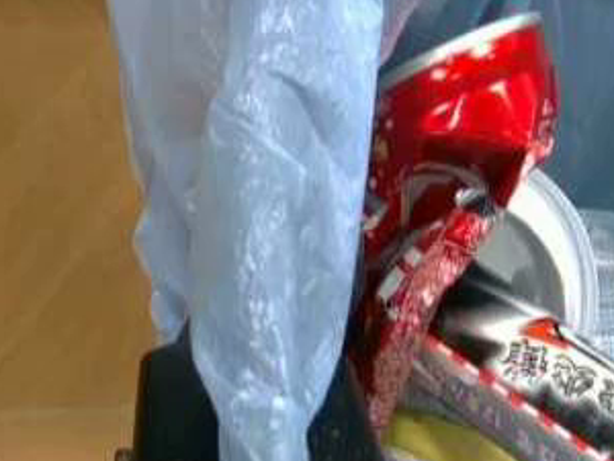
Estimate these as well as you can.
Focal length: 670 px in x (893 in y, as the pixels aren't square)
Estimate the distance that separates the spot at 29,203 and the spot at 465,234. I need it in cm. The distance of the spot at 29,203 from the spot at 465,234 is about 75.6 cm.
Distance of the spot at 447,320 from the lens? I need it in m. The distance between the lens and the spot at 447,320 is 0.179 m.
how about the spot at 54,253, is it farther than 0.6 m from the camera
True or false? true
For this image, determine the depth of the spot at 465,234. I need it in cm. In this image, the depth of the spot at 465,234 is roughly 15.9 cm.
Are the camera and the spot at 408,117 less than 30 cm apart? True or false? true
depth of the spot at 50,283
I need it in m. The spot at 50,283 has a depth from the camera of 0.785 m.
